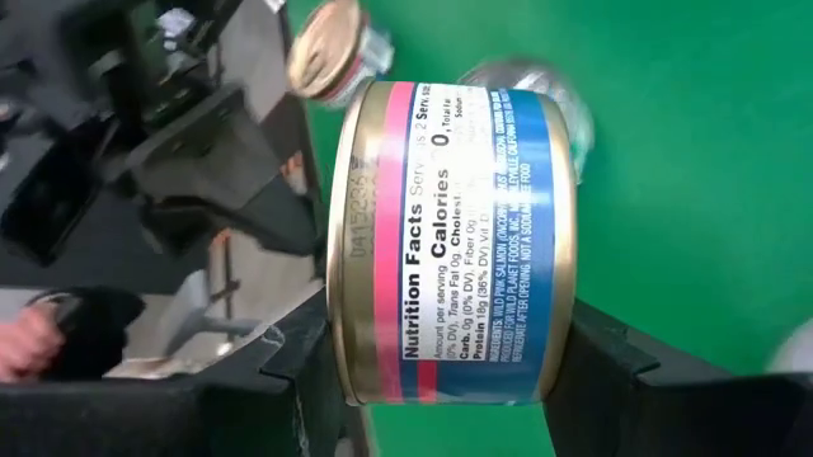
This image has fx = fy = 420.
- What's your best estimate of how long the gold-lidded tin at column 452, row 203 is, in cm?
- 6.7 cm
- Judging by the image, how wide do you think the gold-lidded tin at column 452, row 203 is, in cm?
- 4.5 cm
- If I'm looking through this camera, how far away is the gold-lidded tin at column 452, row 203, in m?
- 0.074 m
